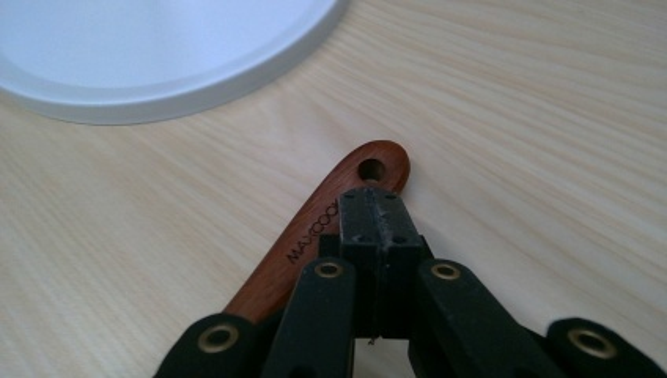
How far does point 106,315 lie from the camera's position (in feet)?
0.36

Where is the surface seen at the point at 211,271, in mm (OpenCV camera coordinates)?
(-41, 28, 115)

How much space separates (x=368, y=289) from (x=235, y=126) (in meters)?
0.10

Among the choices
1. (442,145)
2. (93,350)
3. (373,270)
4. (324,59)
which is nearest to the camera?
(373,270)

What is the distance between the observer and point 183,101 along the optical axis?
0.14 m

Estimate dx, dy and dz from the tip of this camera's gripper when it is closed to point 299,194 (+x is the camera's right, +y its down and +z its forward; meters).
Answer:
(-0.021, -0.007, 0.016)

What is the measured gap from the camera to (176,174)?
5.33 inches

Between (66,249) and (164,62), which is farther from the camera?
(164,62)

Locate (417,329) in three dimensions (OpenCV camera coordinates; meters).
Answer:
(0.018, 0.030, 0.073)

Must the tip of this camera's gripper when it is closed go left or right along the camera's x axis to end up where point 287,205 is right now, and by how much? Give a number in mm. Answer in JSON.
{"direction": "left", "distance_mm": 26}

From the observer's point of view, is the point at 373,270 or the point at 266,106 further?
the point at 266,106

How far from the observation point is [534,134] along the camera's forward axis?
0.14 meters

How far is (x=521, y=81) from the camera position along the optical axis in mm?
149

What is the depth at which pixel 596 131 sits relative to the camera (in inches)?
5.31

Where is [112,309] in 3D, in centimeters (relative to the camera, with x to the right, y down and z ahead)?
(-7.2, 3.9, 11.1)

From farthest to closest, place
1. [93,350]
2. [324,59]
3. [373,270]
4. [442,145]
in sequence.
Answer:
[324,59]
[442,145]
[93,350]
[373,270]

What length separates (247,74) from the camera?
148 mm

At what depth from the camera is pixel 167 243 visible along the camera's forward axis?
121 millimetres

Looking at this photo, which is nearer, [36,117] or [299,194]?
[299,194]

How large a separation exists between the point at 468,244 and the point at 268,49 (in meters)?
0.12

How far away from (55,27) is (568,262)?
0.809ft

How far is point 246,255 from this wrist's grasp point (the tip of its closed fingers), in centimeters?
4.2

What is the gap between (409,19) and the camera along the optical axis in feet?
0.57

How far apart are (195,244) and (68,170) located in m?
0.07

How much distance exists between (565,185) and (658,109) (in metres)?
0.06

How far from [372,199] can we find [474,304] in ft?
0.14

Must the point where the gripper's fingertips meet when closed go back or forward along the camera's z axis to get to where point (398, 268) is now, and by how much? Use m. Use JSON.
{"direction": "back", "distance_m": 0.038}
